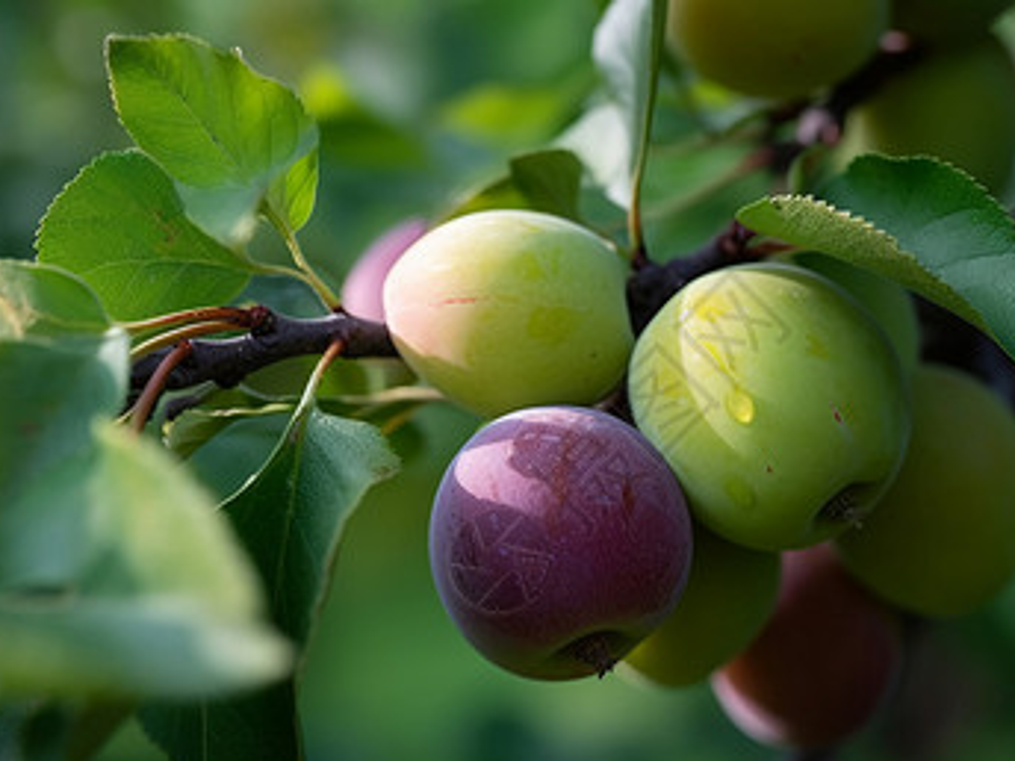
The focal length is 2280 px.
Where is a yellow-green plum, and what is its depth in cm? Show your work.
Pixel: (771, 402)
Edges: (688, 284), (854, 520)
Size in pixels = √((854 − 688)² + (520 − 284)²) = 289 px
Physical size ≈ 4.4 cm
Depth = focal length × physical size ÷ size in pixels = 2280 × 4.4 ÷ 289 = 34.7 cm
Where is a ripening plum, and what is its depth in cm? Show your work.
Pixel: (559, 541)
Edges: (553, 676), (565, 408)
Size in pixels = √((565 − 553)² + (676 − 408)²) = 268 px
Physical size ≈ 4.0 cm
Depth = focal length × physical size ÷ size in pixels = 2280 × 4.0 ÷ 268 = 34.0 cm
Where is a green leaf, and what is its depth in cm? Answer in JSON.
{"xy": [927, 246], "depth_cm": 35.2}
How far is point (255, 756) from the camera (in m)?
0.35
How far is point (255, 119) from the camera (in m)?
0.36
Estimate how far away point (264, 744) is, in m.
0.35
